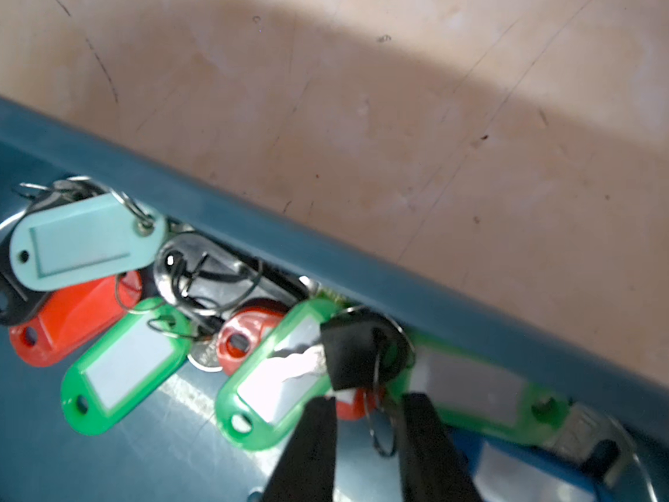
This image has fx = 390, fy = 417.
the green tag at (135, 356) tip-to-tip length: 1.9 inches.
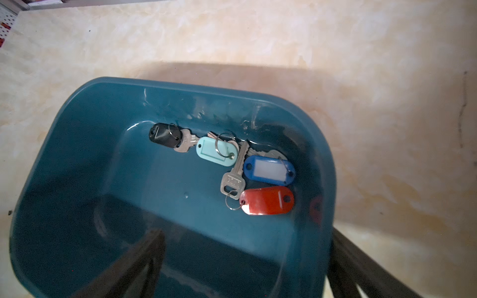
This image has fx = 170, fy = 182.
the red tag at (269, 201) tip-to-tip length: 1.8 inches.
